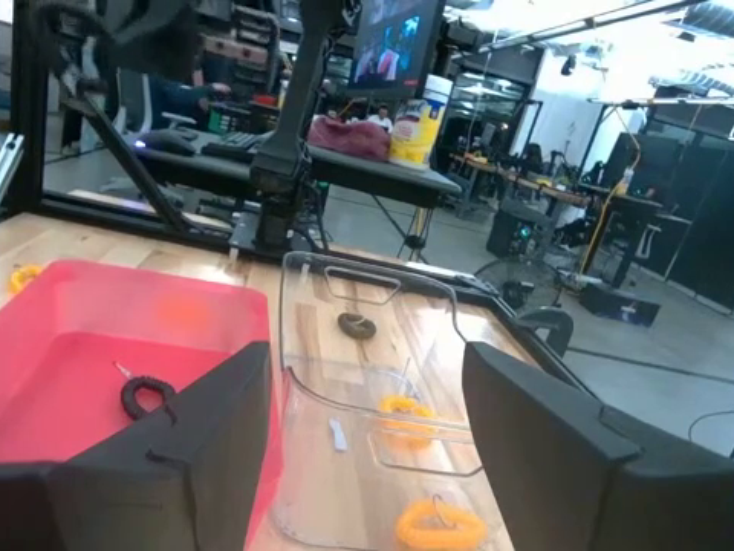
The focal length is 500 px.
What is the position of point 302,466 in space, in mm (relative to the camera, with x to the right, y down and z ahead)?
(-48, 138, 357)

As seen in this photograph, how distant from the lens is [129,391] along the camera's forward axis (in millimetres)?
358

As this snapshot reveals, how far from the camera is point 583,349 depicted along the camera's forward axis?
11.069 feet

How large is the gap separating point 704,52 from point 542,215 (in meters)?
2.169

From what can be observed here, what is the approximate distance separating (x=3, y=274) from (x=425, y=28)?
86.9cm

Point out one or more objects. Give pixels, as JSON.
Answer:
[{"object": "black keychain", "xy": [146, 400]}]

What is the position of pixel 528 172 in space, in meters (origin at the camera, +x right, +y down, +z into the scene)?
(1.550, -0.998, 4.932)

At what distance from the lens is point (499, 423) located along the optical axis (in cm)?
9.1

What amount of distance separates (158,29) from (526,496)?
0.363 meters

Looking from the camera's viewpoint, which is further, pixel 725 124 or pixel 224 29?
pixel 725 124

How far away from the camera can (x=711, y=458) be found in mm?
64

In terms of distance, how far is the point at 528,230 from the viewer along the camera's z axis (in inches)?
172.14

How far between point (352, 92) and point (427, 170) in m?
0.329

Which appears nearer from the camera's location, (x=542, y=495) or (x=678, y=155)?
(x=542, y=495)

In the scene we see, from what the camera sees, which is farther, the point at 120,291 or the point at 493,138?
the point at 493,138

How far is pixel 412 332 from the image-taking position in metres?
0.645

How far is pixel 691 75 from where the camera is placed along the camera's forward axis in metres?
4.745

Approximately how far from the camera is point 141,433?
63 mm
